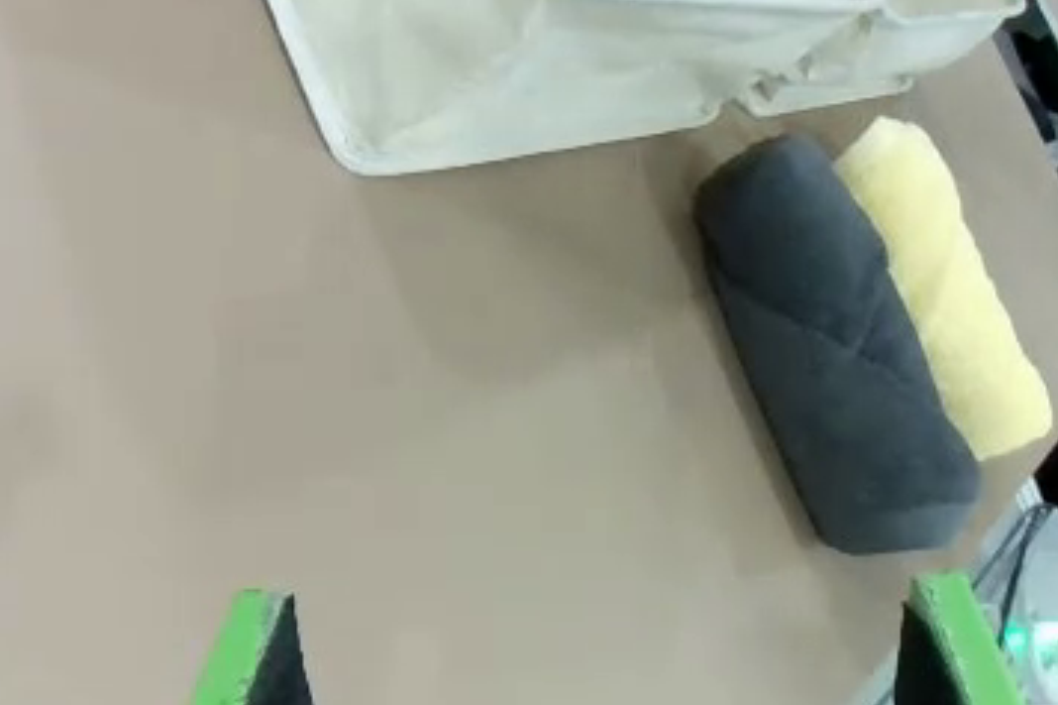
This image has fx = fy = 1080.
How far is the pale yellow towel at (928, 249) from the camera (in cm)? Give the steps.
Physical size ≈ 21.9 cm
Edge pixels: (872, 126), (1018, 445)
Size in pixels = √((1018 − 872)² + (445 − 126)²) = 351 px
Depth = focal length × physical size ÷ size in pixels = 1080 × 21.9 ÷ 351 = 67.4 cm
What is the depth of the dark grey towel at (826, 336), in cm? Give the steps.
Physical size ≈ 21.3 cm
Edge pixels: (748, 153), (917, 549)
Size in pixels = √((917 − 748)² + (549 − 153)²) = 431 px
Depth = focal length × physical size ÷ size in pixels = 1080 × 21.3 ÷ 431 = 53.4 cm
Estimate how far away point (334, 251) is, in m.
0.410
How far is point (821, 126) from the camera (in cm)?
73.0
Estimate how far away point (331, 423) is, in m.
0.381
